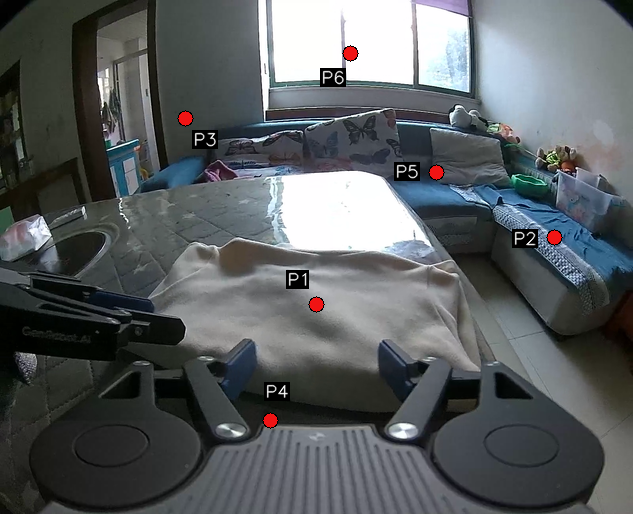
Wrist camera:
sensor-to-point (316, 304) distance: 21.6 cm
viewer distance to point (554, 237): 101.4 cm
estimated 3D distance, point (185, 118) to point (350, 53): 162.6 cm
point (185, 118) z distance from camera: 177.3 cm
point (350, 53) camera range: 217.1 cm
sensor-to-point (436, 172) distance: 179.0 cm
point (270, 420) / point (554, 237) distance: 142.8 cm
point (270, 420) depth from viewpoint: 16.3 cm
